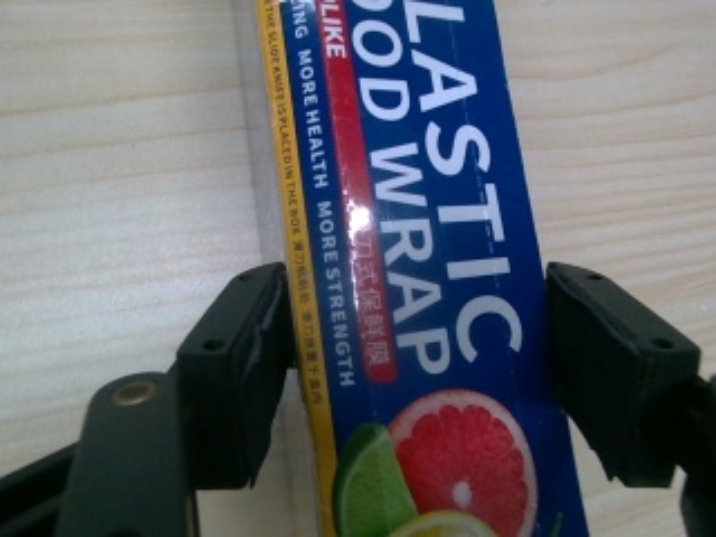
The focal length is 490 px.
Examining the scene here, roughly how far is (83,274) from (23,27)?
0.068m

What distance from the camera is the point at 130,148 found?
0.131 meters

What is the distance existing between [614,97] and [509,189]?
111 mm

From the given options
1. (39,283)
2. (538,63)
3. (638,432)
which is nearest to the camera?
(638,432)

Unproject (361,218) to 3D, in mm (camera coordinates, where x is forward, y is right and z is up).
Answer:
(79, 1, 8)

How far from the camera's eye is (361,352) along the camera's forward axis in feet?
0.249

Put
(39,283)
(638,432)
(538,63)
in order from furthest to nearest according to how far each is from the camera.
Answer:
(538,63)
(39,283)
(638,432)

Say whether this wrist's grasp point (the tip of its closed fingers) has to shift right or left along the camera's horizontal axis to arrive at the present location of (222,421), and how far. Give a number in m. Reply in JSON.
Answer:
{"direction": "left", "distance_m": 0.032}

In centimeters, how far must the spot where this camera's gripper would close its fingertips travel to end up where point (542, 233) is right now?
6.6

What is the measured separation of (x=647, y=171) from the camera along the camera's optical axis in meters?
0.168

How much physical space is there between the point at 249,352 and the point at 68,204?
0.083m

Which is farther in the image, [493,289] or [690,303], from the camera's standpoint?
[690,303]

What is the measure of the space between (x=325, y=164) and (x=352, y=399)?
1.49 inches

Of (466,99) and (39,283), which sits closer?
(466,99)

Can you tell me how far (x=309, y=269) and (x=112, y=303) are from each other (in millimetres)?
73

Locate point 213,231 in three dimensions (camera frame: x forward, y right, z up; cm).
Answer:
(13.3, -3.9, 1.0)

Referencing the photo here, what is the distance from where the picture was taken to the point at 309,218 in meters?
0.079

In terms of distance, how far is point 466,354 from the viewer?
8.0 cm

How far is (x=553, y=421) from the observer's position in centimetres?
8.4

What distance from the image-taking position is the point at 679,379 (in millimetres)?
68

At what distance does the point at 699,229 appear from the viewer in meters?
0.169

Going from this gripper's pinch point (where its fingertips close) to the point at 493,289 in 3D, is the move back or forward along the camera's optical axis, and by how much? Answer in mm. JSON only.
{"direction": "back", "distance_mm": 29}

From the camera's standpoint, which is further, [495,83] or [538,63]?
[538,63]

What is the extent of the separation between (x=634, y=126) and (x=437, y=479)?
0.153 metres

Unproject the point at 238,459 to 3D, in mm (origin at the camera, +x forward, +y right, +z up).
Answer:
(72, -18, -28)

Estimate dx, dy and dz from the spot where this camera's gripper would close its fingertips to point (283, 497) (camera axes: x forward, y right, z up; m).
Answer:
(0.011, -0.031, -0.051)

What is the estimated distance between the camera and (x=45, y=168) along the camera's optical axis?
126 mm
